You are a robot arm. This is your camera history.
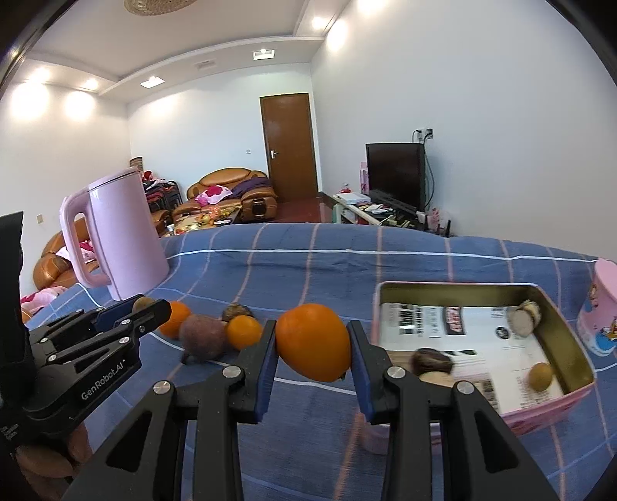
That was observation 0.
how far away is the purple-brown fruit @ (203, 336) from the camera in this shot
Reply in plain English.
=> The purple-brown fruit @ (203, 336) appears at a camera distance of 0.19 meters.
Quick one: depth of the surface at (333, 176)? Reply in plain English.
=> The surface at (333, 176) is at a depth of 3.46 meters.
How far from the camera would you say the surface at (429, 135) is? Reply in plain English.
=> The distance from the camera to the surface at (429, 135) is 1.26 meters.
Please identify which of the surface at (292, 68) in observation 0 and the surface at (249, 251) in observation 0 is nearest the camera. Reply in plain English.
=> Between the surface at (292, 68) in observation 0 and the surface at (249, 251) in observation 0, the lens is nearest to the surface at (249, 251) in observation 0.
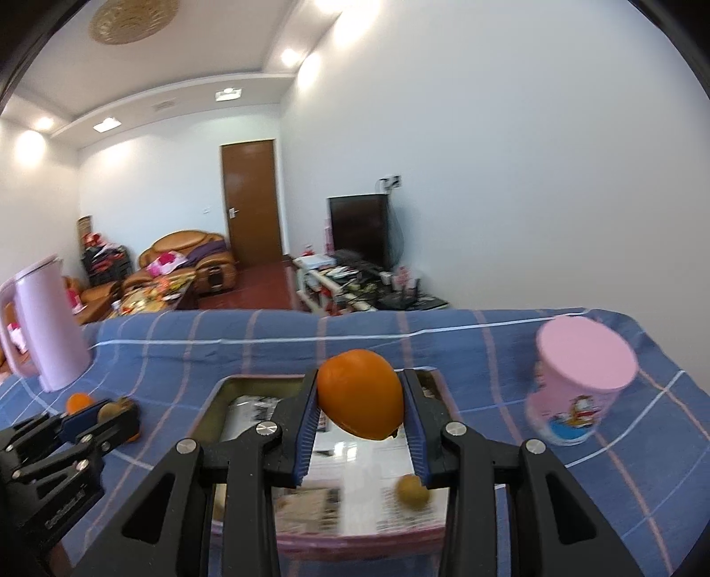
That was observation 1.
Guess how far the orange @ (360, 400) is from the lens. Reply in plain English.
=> The distance from the camera to the orange @ (360, 400) is 0.10 meters.
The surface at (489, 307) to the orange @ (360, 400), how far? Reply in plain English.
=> The estimated distance from the orange @ (360, 400) to the surface at (489, 307) is 1.17 meters.
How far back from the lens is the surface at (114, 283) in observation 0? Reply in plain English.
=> Along the camera's viewing axis, the surface at (114, 283) in observation 0 is 0.31 meters out.
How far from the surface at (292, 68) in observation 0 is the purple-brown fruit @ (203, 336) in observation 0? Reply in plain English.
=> As the crow flies, the purple-brown fruit @ (203, 336) in observation 0 to the surface at (292, 68) in observation 0 is 4.78 meters.
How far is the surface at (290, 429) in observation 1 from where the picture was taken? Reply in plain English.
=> The range from the camera to the surface at (290, 429) in observation 1 is 0.08 meters.
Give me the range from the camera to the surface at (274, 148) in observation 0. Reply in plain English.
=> The surface at (274, 148) in observation 0 sits 3.83 meters from the camera.
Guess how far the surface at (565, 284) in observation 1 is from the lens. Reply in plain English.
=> The distance from the camera to the surface at (565, 284) in observation 1 is 0.75 meters.
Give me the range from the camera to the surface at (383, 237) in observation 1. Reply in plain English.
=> Measured from the camera, the surface at (383, 237) in observation 1 is 1.50 meters away.
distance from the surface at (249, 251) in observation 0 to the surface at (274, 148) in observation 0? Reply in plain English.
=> A string stretched from the surface at (249, 251) in observation 0 to the surface at (274, 148) in observation 0 would measure 4.10 meters.
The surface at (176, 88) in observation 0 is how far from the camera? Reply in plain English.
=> The distance between the lens and the surface at (176, 88) in observation 0 is 2.89 meters.
